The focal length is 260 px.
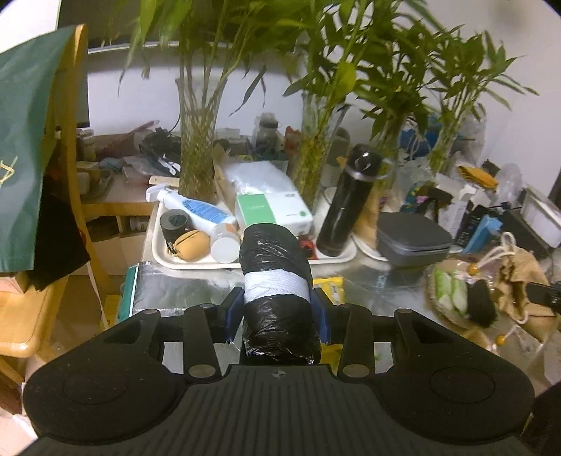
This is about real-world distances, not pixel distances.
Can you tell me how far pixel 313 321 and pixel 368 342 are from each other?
0.183 feet

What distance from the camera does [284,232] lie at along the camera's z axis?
0.576 ft

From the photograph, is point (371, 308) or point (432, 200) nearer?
point (371, 308)

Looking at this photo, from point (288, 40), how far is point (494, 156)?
4.462ft

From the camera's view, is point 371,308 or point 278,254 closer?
point 278,254

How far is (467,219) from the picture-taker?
2.053 feet

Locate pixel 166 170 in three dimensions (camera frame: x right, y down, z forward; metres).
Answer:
(-0.327, -0.185, 0.694)

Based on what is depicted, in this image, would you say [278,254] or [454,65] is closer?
[278,254]

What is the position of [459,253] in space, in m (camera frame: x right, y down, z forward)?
(0.555, 0.060, 0.649)

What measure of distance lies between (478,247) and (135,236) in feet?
3.564

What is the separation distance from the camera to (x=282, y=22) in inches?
12.29

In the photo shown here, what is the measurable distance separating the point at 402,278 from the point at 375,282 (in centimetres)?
8.3

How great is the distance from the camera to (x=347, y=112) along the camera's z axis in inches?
40.64

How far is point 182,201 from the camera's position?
0.523 metres

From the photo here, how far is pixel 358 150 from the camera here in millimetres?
426

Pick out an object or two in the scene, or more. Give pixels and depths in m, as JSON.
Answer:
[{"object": "black plastic-wrapped roll", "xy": [277, 298], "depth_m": 0.130}, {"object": "cluttered table", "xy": [368, 280], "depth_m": 0.520}, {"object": "white tray", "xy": [181, 264], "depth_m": 0.440}, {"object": "black flask", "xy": [345, 207], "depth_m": 0.485}]

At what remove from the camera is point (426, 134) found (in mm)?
984

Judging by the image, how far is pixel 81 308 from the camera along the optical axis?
758mm
